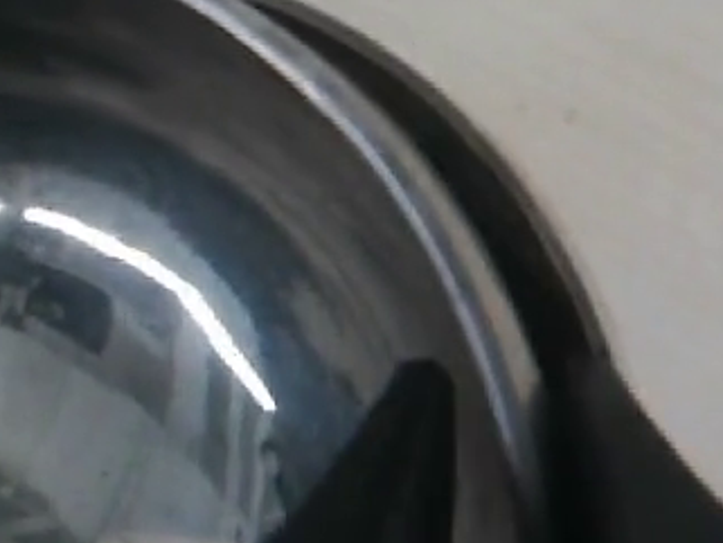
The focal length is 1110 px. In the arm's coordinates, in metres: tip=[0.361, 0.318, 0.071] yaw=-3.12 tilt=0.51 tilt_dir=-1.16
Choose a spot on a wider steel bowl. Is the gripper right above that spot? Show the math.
Wider steel bowl: at (48, 325)
Spot straight below the gripper: (590, 374)
Offset right in the image ≈ -0.064 m
Offset up in the image ≈ 0.009 m
Image right, in the arm's axes = (cos(yaw), sin(yaw)) = (cos(-3.12), sin(-3.12)) = (-1.000, -0.022)
Image up, in the arm's axes = (-sin(yaw), cos(yaw)) = (0.022, -1.000)
Move = offset right × image right + offset up × image up = -0.064 × (-1.000, -0.022) + 0.009 × (0.022, -1.000) = (0.064, -0.008) m
New position = tip + move = (0.361, 0.318) + (0.064, -0.008) = (0.425, 0.310) m
Length of the move = √(0.064² + (-0.008)²) = 0.064 m
Lined up (within 0.02 m)? 0.064 ≥ 0.02, so no
